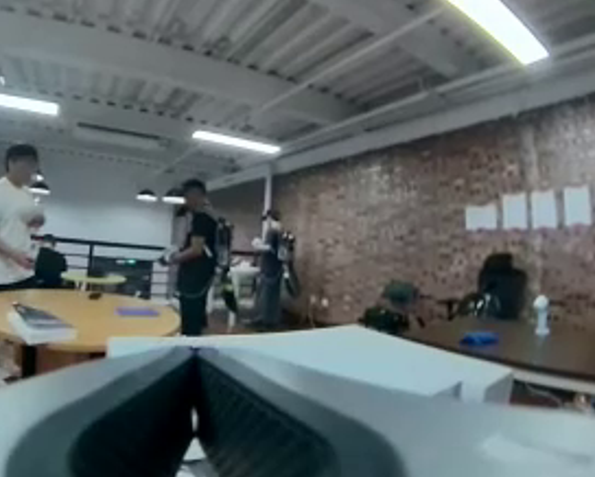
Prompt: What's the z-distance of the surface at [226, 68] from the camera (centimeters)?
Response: 282.0

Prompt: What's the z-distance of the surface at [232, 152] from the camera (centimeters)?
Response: 471.0

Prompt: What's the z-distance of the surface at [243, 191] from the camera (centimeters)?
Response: 503.4

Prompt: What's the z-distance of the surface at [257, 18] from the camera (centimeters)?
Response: 223.2

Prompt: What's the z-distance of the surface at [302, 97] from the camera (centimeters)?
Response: 341.8

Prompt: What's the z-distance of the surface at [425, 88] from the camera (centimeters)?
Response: 331.5

